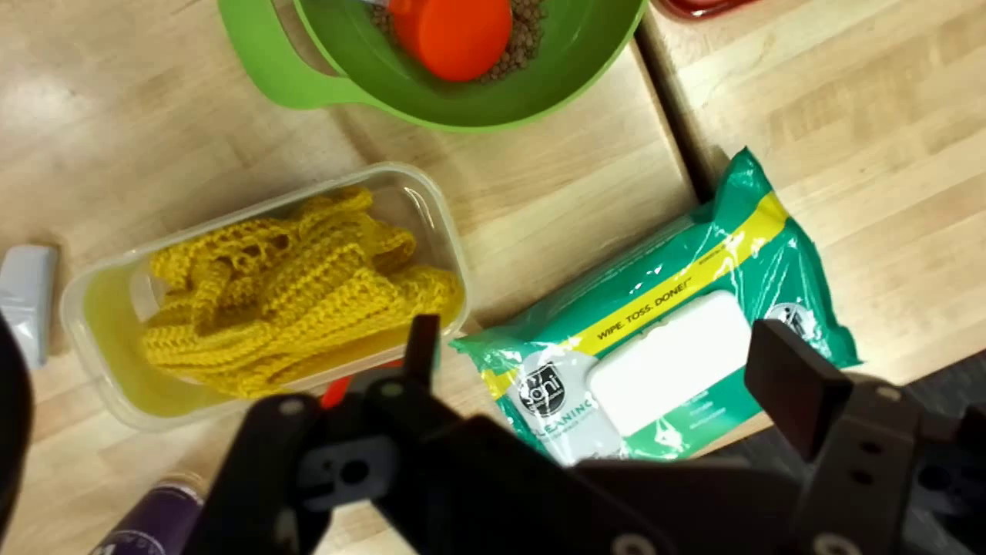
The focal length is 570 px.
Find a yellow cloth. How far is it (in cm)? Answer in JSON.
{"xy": [293, 286], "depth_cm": 29.9}
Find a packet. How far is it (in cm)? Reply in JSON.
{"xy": [648, 313], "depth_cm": 35.9}
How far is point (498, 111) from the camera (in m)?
0.327
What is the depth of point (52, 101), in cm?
37.1
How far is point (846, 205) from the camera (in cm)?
39.8
